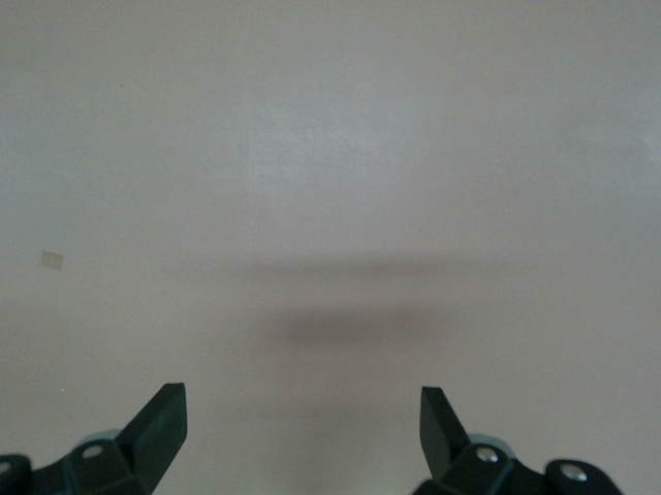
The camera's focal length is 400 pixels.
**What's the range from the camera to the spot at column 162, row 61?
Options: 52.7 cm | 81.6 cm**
52.7 cm

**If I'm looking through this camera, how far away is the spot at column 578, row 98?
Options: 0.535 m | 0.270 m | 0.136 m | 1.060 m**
0.535 m

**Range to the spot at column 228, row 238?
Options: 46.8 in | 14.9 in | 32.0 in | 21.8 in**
21.8 in

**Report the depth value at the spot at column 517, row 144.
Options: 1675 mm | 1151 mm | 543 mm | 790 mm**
543 mm

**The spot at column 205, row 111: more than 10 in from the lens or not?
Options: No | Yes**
Yes

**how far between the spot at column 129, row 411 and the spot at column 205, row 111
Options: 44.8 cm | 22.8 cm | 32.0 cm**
44.8 cm

